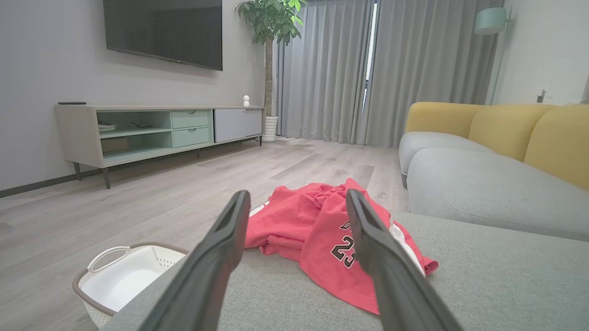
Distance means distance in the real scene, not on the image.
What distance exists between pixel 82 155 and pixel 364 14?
357.0cm

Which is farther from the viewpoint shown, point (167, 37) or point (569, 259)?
point (167, 37)

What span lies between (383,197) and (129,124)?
6.279ft

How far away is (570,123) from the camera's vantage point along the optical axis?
1070 mm

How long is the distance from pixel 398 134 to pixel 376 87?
74.2 centimetres

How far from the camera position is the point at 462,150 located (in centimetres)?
140.1

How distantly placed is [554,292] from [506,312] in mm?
93

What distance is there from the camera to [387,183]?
1.908m

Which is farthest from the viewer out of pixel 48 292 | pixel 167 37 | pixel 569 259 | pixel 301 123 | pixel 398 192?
pixel 301 123

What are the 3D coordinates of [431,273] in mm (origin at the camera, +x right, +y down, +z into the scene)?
(177, 139, 304)

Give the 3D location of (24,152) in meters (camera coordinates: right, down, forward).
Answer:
(-1.569, -0.076, 1.366)

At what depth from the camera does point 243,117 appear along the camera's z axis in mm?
2683

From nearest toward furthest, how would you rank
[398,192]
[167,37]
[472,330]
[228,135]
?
[472,330]
[398,192]
[167,37]
[228,135]

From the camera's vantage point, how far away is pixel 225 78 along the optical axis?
9.424ft

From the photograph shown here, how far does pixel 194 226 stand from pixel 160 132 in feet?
3.618

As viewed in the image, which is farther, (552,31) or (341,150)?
(341,150)

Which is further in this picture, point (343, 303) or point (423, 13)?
point (423, 13)

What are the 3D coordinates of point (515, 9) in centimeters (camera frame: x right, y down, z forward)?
(234.0, -166.2, 252.7)

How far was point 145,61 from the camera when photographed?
197.1cm

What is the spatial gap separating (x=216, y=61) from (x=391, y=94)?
234.6 cm

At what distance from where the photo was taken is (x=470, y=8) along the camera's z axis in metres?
2.957

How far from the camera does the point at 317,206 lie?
1.114 ft

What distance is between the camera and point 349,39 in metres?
3.528
